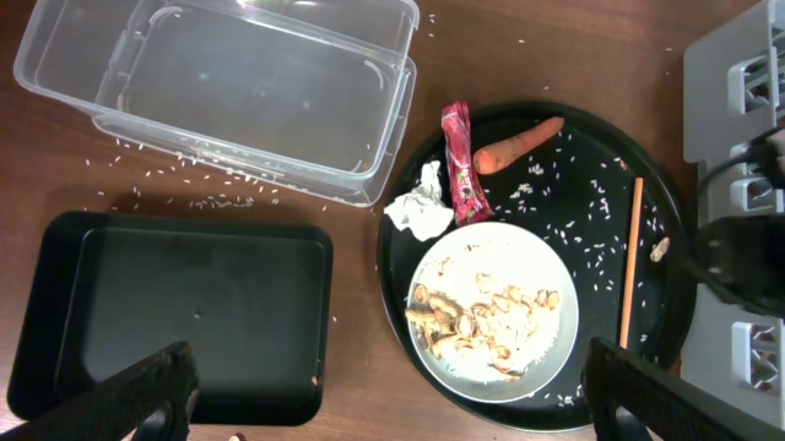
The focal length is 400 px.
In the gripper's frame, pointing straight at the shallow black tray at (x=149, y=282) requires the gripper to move down.
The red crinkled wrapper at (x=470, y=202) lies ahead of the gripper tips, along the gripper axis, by 330 mm.
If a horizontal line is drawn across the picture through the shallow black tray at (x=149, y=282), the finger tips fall below it.
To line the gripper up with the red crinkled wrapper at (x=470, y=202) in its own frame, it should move 84 mm right and 102 mm down.
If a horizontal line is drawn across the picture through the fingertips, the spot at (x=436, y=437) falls below it.
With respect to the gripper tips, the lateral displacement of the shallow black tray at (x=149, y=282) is 250 mm left.
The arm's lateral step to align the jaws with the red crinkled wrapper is 84 mm right.
